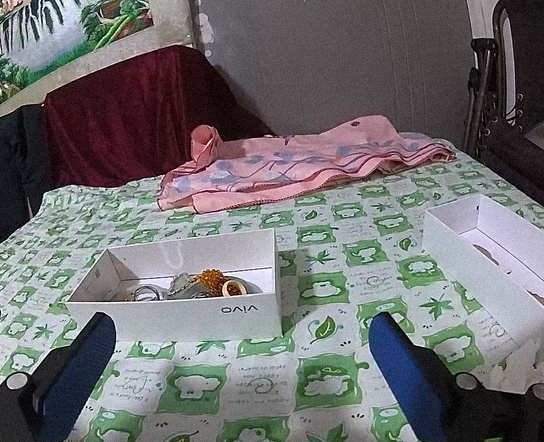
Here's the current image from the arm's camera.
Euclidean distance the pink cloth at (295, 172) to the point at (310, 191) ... 5 cm
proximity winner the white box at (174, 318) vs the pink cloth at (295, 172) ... the white box
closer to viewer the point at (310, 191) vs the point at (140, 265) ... the point at (140, 265)
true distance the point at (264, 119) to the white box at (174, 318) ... 70 cm
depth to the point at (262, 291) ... 28 cm
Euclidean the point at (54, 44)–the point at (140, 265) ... 89 cm
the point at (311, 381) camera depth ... 19 cm
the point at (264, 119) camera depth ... 82 cm
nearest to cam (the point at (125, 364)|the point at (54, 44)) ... the point at (125, 364)
